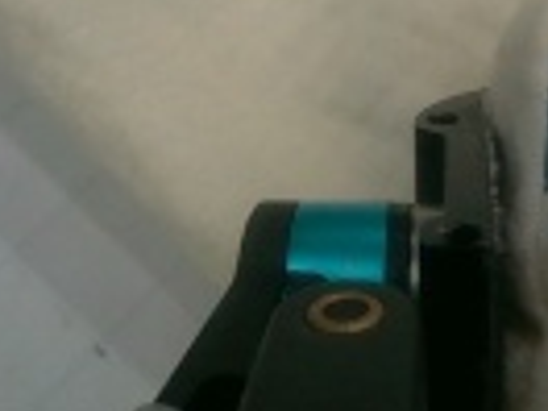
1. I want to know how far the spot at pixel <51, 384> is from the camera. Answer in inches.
5 inches
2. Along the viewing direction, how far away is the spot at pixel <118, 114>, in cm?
14 centimetres
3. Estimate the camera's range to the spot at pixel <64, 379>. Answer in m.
0.12 metres
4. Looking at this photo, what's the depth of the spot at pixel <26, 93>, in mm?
147 millimetres
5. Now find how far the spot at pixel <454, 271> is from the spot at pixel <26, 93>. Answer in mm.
99 millimetres
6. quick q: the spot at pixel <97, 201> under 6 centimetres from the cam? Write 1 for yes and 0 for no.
0
